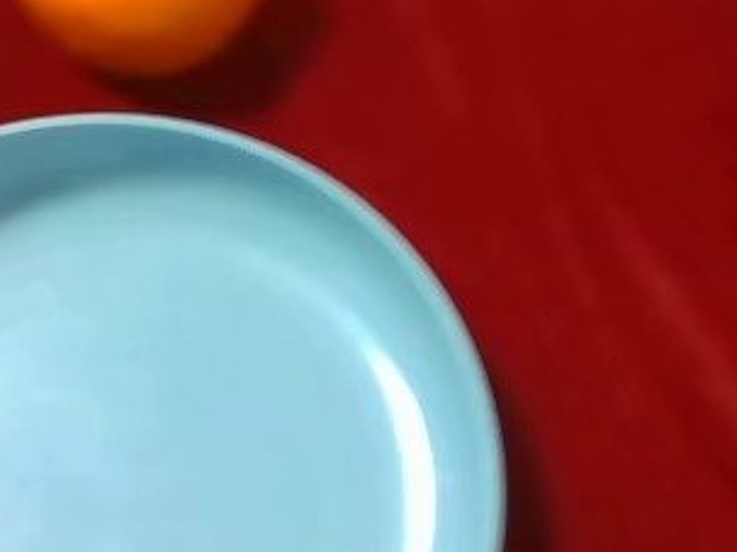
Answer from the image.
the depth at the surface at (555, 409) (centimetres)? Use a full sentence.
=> The range from the camera to the surface at (555, 409) is 41.8 cm.
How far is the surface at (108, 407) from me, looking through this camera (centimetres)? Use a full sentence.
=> The z-distance from the camera to the surface at (108, 407) is 40.9 cm.
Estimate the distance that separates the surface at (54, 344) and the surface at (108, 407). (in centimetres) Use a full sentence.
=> Measured in 3D, the distance from the surface at (54, 344) to the surface at (108, 407) is 2.4 cm.
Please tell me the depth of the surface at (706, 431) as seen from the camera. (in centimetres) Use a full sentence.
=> The surface at (706, 431) sits 41.8 cm from the camera.
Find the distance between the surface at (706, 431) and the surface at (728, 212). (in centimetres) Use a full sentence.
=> The vector from the surface at (706, 431) to the surface at (728, 212) has a length of 7.1 cm.
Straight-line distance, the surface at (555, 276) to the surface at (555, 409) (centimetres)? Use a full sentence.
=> The Euclidean distance from the surface at (555, 276) to the surface at (555, 409) measures 4.1 cm.
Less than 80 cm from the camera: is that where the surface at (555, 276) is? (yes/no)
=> Yes.
